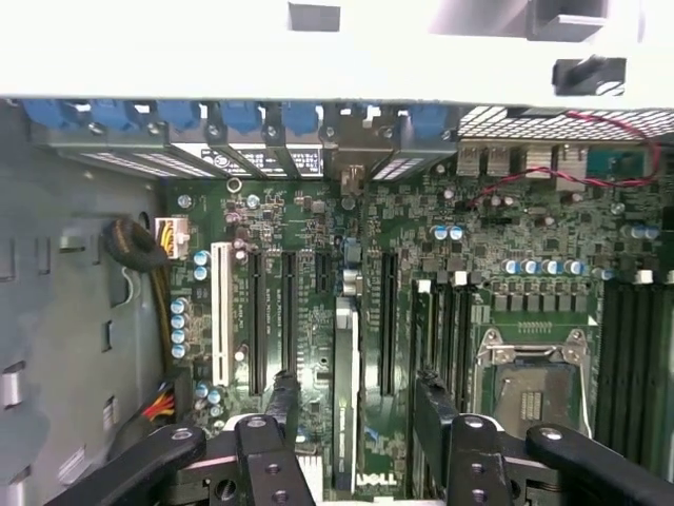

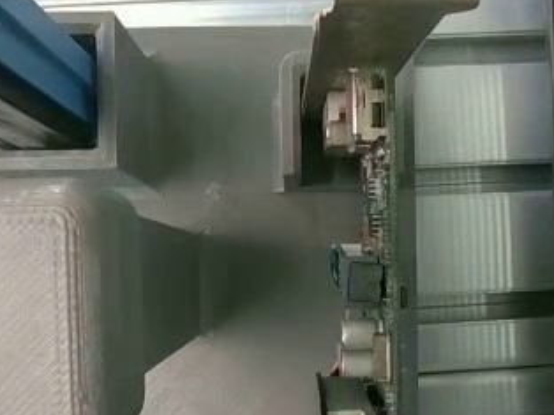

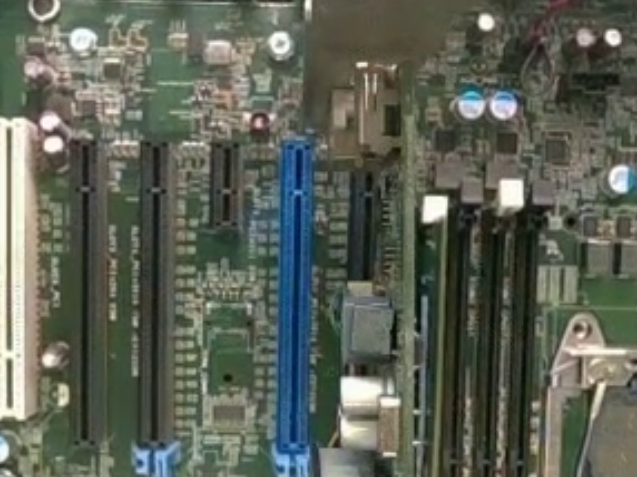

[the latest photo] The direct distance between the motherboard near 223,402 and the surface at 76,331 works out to 49mm.
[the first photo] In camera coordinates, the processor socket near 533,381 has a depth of 266mm.
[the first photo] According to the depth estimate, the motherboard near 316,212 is 254mm from the camera.
